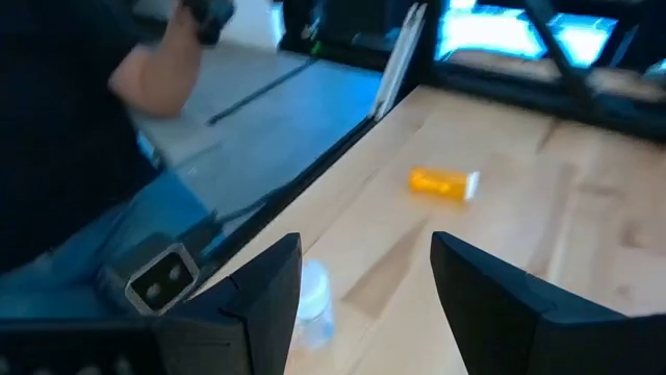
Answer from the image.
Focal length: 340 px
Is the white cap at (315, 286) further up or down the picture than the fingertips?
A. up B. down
B
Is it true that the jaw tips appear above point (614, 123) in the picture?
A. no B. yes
A
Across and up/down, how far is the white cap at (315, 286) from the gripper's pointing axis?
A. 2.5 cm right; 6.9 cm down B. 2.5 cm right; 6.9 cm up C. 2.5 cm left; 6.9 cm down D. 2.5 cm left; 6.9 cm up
C
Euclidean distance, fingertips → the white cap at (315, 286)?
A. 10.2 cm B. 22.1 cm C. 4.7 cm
A
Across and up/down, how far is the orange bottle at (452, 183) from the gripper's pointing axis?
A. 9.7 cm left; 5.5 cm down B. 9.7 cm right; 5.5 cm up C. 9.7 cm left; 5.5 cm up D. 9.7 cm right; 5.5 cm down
D
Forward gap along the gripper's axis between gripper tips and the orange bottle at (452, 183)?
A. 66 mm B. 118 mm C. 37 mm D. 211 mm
D
